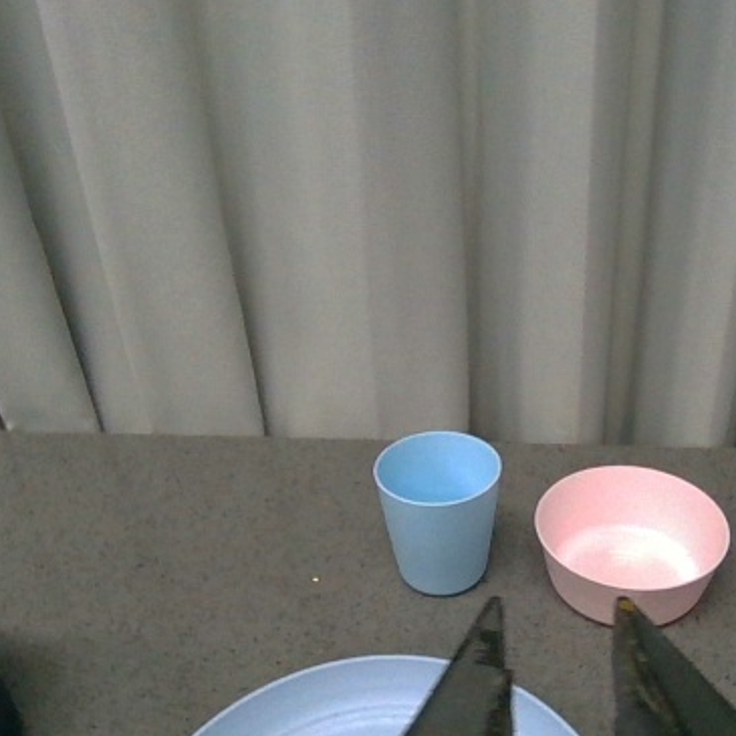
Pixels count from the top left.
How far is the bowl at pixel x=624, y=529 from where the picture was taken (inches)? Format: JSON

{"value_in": 21.8}

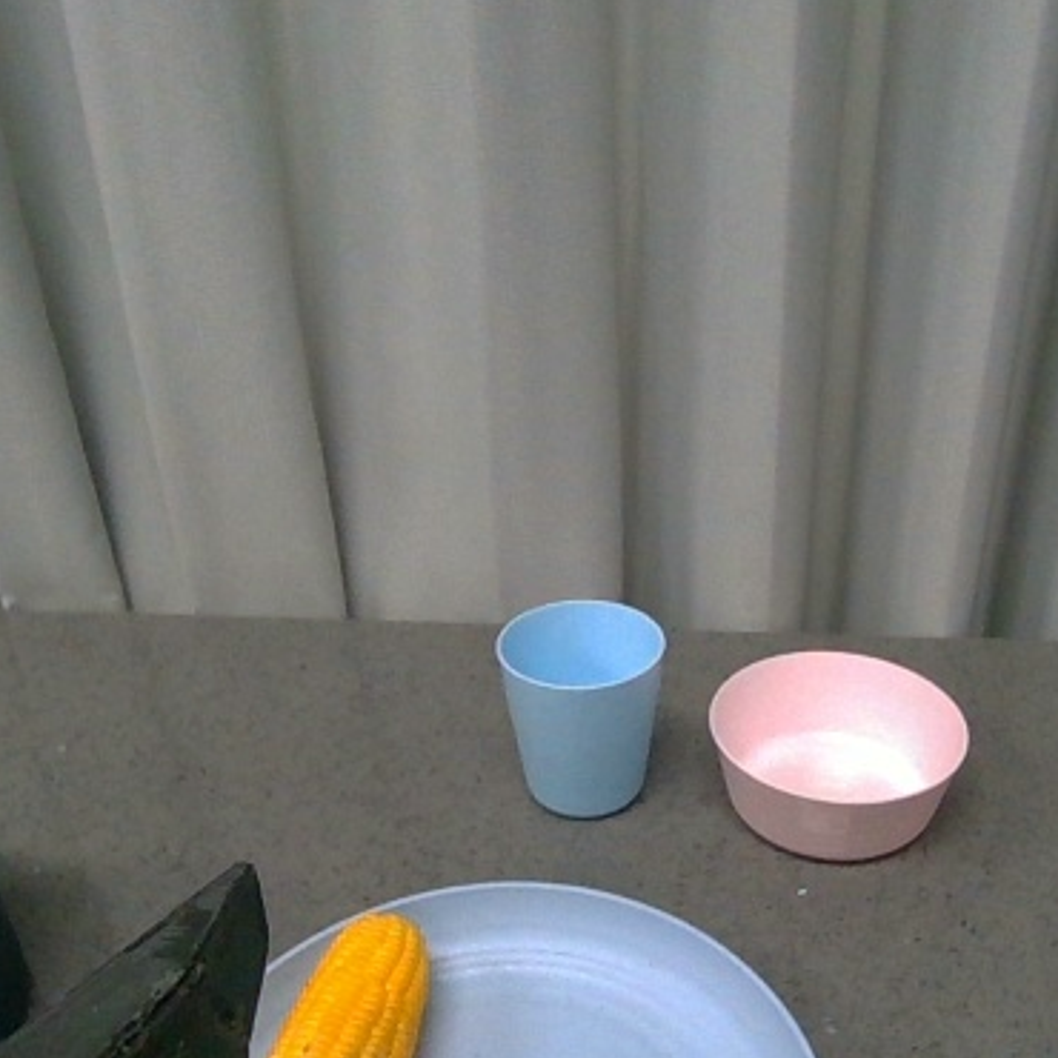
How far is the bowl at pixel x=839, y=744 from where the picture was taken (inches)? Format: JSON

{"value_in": 22.8}

